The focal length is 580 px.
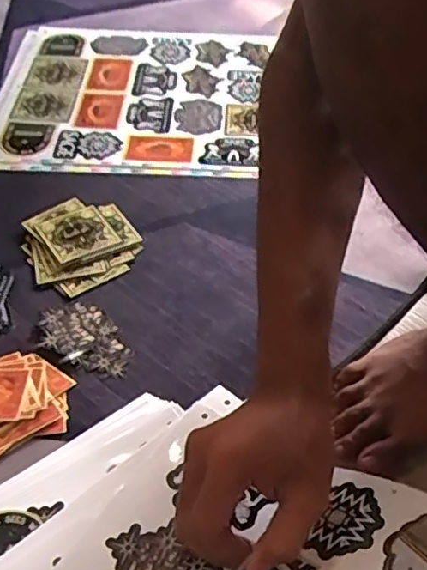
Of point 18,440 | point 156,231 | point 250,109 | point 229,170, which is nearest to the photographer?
point 18,440

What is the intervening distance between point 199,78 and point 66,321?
437 millimetres

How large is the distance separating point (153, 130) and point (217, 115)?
0.287 ft

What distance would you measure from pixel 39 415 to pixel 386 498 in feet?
0.923

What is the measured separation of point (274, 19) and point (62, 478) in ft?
2.613

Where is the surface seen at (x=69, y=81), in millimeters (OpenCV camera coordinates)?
(-185, -251, 847)

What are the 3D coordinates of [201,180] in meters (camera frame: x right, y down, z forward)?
(-0.011, -0.109, 0.696)

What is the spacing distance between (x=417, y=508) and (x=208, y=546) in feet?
0.441

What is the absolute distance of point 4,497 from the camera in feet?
1.326

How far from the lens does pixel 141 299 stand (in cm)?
57.3

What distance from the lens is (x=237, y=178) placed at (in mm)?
695

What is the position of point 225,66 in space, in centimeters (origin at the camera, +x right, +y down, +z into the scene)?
(1.8, -27.9, 86.3)

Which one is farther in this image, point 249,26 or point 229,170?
point 249,26

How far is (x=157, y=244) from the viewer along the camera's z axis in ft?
2.047

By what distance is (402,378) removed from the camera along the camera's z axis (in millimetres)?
462

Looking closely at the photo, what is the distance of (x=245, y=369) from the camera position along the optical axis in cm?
51.8

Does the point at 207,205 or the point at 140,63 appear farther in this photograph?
the point at 140,63

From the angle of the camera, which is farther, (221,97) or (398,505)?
(221,97)

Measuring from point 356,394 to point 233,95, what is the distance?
1.606 ft

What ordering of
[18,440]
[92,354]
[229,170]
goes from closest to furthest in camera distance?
[18,440] < [92,354] < [229,170]

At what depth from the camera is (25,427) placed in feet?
1.517

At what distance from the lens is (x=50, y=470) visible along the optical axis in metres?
0.422

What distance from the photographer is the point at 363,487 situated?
0.366 meters
